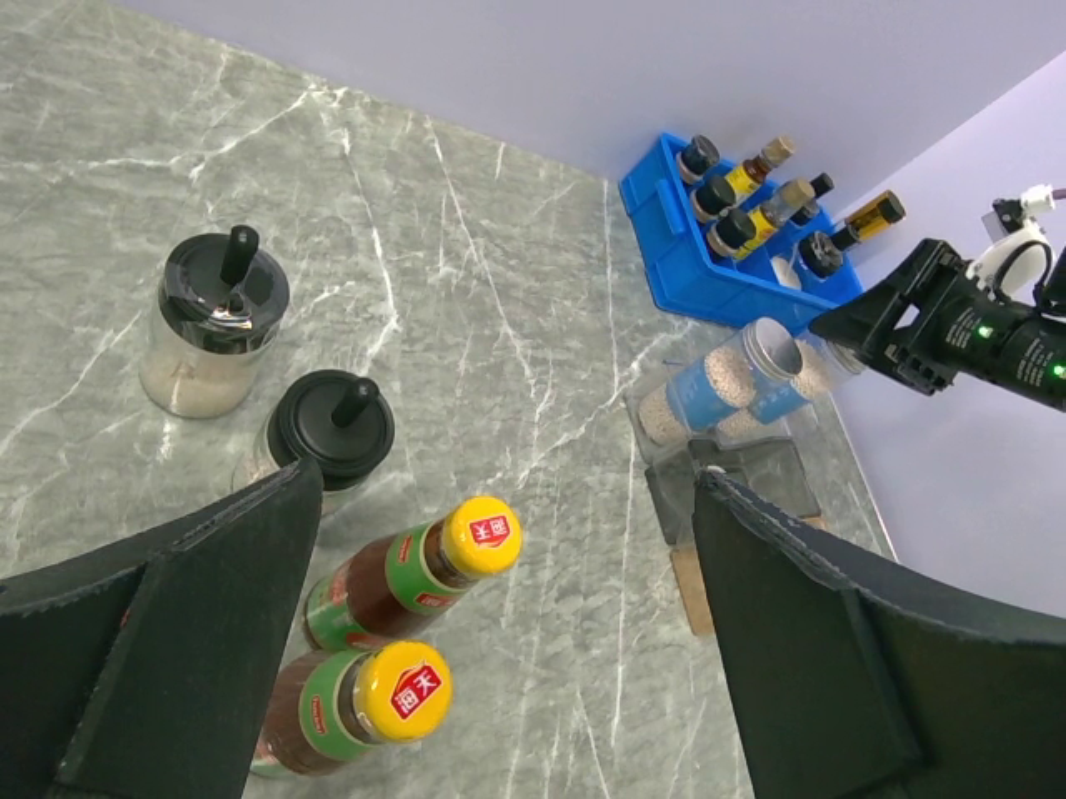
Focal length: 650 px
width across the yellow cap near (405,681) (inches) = 1.3
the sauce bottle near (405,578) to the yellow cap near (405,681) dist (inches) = 2.9
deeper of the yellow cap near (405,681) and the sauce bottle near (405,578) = sauce bottle
